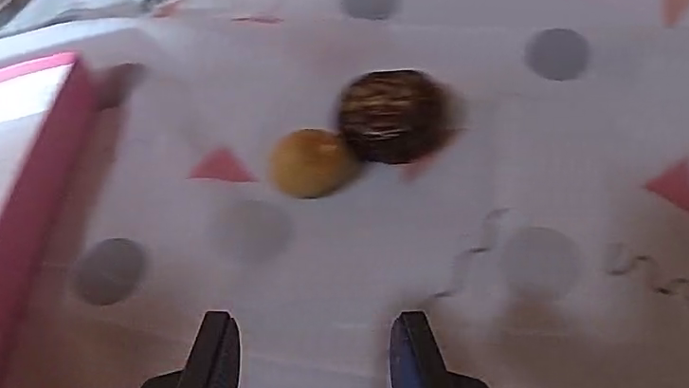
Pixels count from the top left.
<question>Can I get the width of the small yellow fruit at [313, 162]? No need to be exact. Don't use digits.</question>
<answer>Three centimetres.</answer>
